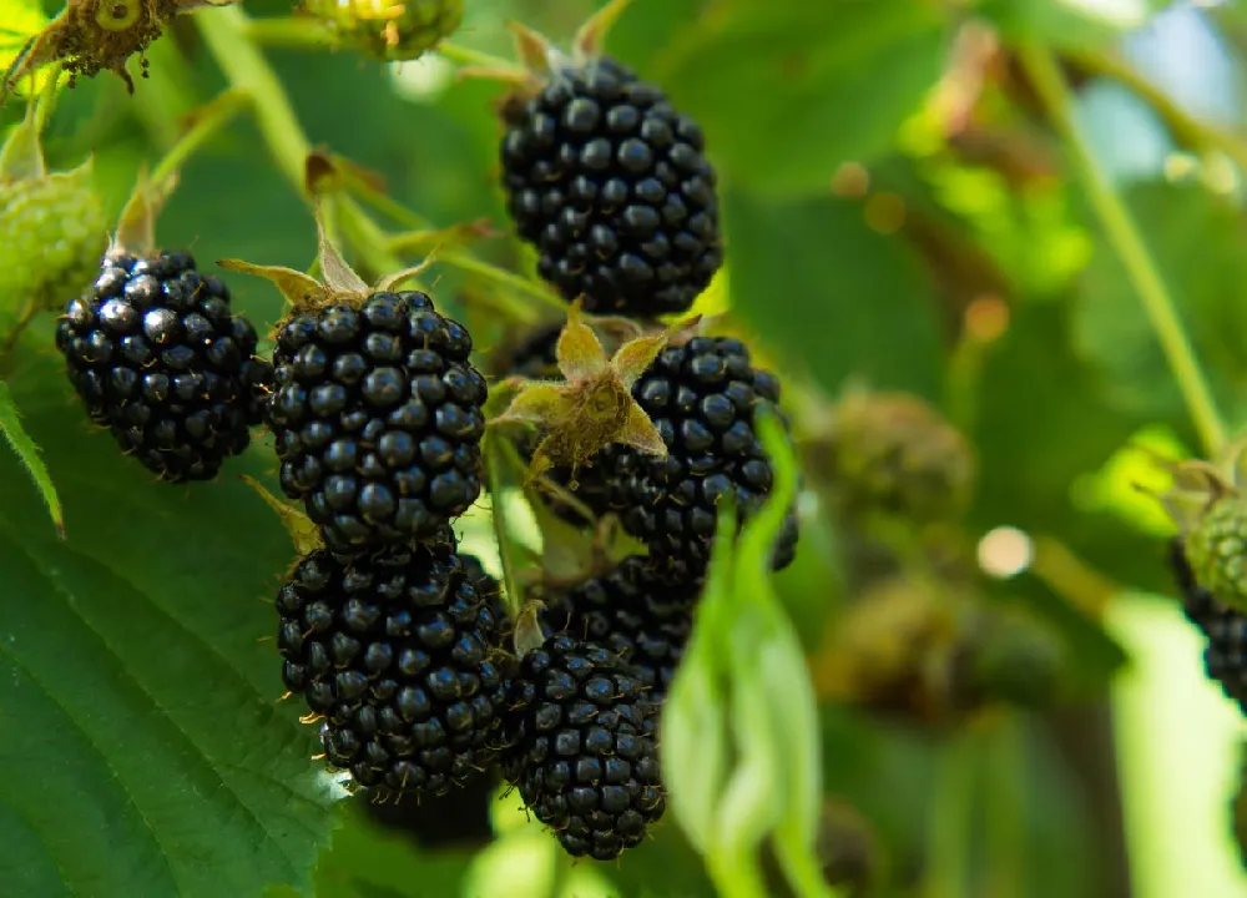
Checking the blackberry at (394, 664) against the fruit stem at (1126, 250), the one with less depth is the blackberry.
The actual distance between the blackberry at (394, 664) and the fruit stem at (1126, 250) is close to 4.8 inches.
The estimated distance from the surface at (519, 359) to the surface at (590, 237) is 0.6 inches.
